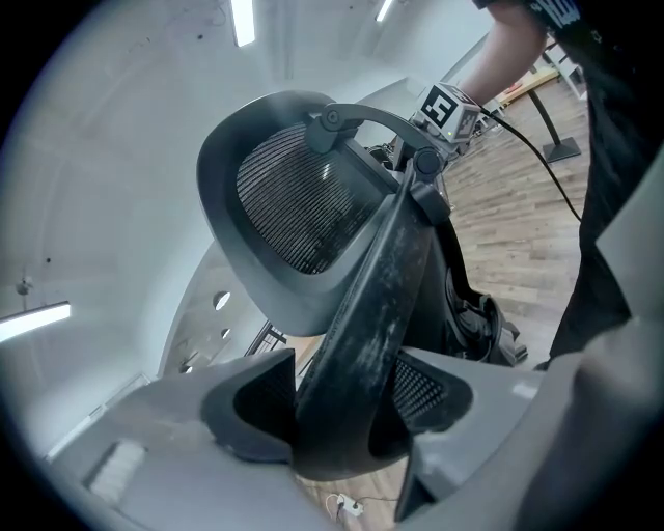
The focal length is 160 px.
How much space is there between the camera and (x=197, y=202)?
148.0cm

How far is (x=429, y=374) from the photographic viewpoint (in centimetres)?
6.4

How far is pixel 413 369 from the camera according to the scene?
0.251 ft

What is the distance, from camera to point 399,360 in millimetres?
93

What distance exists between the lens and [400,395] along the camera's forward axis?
0.288 feet

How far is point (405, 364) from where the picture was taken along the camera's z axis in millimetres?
86

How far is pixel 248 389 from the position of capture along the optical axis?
56 millimetres

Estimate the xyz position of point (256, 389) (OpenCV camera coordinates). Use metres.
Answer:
(-0.039, 0.061, 0.062)

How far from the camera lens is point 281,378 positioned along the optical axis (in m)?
0.084

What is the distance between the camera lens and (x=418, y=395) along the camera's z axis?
0.070 meters
